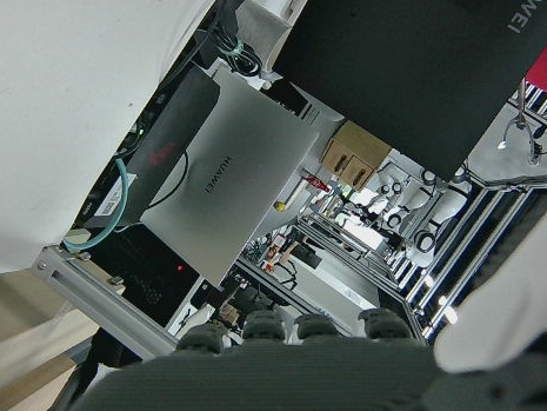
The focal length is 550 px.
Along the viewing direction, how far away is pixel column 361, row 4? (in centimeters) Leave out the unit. 76.7
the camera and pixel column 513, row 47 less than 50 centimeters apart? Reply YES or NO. NO.
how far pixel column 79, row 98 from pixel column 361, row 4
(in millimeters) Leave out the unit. 459
